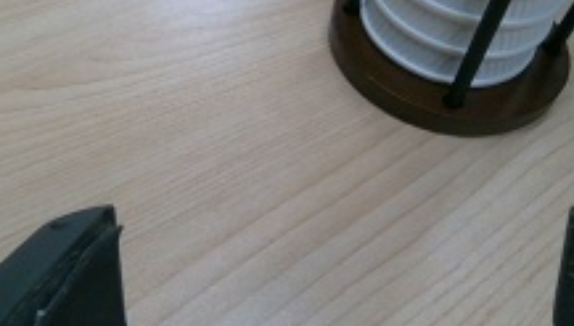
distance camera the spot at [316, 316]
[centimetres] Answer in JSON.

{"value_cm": 18.2}

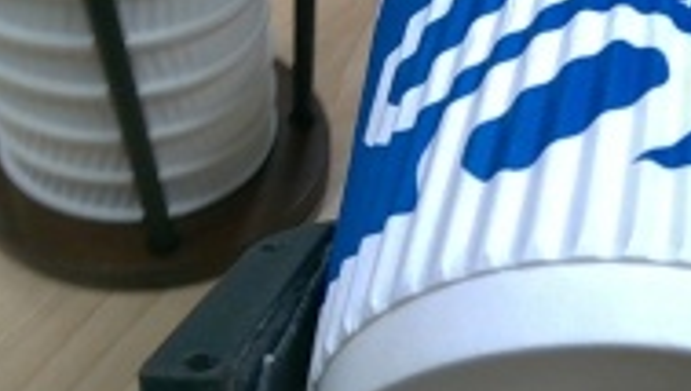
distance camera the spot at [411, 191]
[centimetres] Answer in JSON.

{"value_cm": 6.8}

